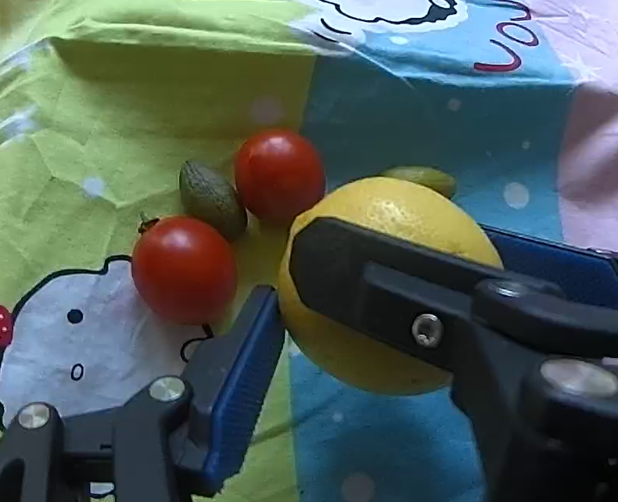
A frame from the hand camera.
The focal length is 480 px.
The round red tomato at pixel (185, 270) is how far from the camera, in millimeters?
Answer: 135 mm
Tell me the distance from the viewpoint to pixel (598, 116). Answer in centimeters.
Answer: 19.2 cm
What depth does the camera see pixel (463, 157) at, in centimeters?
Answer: 18.7 cm
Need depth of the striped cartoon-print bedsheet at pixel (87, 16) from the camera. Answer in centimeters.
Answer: 14.8 cm
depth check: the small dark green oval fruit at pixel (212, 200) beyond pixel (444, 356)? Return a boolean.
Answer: True
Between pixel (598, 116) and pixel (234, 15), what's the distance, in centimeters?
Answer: 17.2 cm
